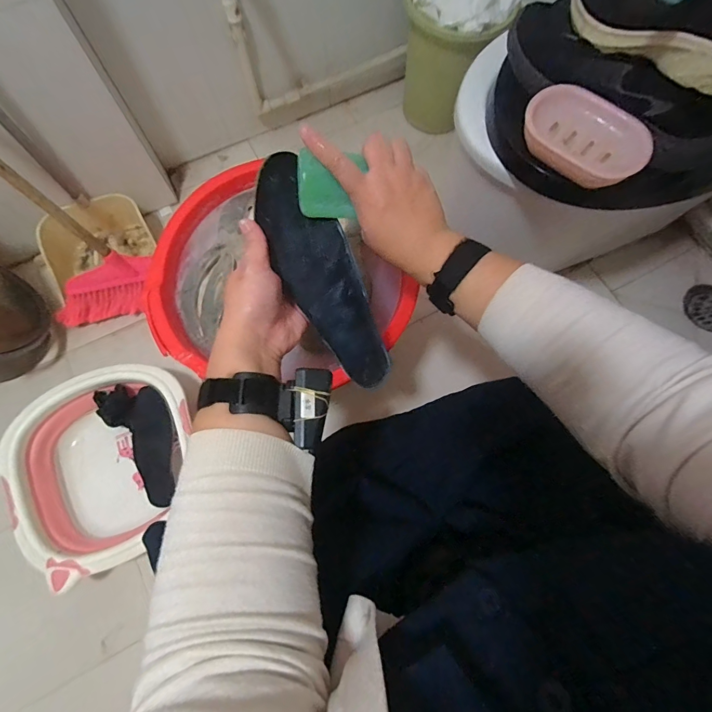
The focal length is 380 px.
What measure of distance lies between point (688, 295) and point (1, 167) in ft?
4.760

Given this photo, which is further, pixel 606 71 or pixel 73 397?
pixel 73 397

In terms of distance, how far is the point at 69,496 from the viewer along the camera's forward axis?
72.6cm

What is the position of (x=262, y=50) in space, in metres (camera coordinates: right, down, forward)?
(-0.209, -0.684, 0.845)

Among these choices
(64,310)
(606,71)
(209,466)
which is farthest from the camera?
(64,310)

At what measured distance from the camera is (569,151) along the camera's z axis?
46.5 cm

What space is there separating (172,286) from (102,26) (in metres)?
0.553

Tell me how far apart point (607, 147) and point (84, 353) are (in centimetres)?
101.2

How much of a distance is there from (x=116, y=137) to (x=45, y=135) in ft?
0.373

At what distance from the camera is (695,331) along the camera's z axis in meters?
0.930

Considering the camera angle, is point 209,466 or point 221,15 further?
point 221,15

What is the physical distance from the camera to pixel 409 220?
35.2 cm

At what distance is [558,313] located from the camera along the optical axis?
29.4 centimetres

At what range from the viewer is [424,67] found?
2.882ft

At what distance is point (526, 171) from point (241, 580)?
0.558 meters

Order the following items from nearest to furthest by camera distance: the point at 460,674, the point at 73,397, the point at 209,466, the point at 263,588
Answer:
the point at 460,674, the point at 263,588, the point at 209,466, the point at 73,397

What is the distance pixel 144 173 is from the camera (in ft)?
2.760

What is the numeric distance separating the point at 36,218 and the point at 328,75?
0.766 metres

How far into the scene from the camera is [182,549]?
0.819 feet

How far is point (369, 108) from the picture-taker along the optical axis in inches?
41.78

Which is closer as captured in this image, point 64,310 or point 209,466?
point 209,466

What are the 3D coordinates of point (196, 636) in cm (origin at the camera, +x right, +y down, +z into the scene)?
(-9.4, 16.5, 22.3)

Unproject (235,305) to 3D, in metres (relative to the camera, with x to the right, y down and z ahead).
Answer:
(-0.102, -0.042, 0.320)
